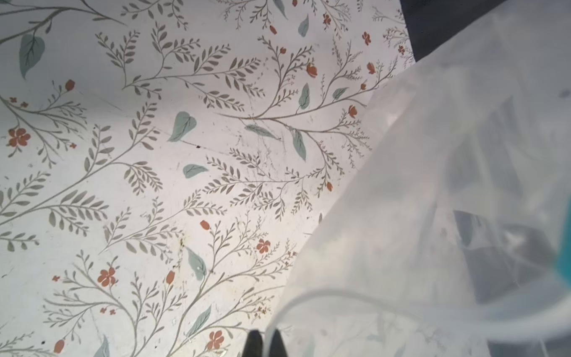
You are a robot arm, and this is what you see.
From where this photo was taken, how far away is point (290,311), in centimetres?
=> Around 29.6 centimetres.
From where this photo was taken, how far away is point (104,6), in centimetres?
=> Around 22.8 centimetres.
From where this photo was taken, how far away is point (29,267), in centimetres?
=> Around 18.3 centimetres.
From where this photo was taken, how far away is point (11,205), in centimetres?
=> Around 18.1 centimetres.
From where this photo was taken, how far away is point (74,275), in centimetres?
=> Around 19.7 centimetres.
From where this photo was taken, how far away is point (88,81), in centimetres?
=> Around 21.6 centimetres.
